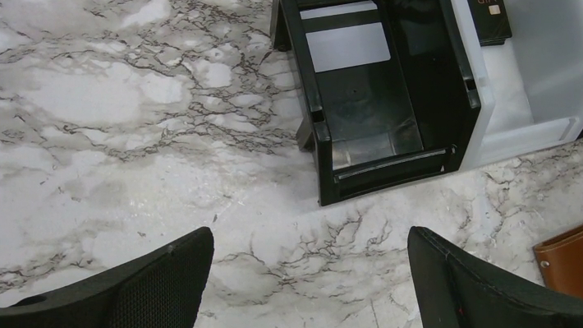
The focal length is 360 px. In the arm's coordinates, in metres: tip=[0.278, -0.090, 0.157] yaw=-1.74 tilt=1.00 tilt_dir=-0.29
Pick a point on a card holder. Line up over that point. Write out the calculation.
Card holder: pixel (579, 257)
Going straight down, the gripper lands at: (282, 232)
Offset right in the image ~ 0.269 m
Offset up in the image ~ -0.023 m
Image right, in the arm's axes = (cos(yaw), sin(yaw)) = (cos(-1.74), sin(-1.74)) = (-0.168, -0.986)
Image up, in the arm's axes = (-sin(yaw), cos(yaw)) = (0.986, -0.168)
Move = offset right * image right + offset up * image up = 0.269 * (-0.168, -0.986) + (-0.023) * (0.986, -0.168) = (-0.068, -0.261) m
New position = tip + move = (0.278, -0.090) + (-0.068, -0.261) = (0.210, -0.351) m
Length of the move = sqrt((-0.068)**2 + (-0.261)**2) = 0.270 m
Lined up before the move (within 0.02 m)? 0.270 >= 0.02, so no
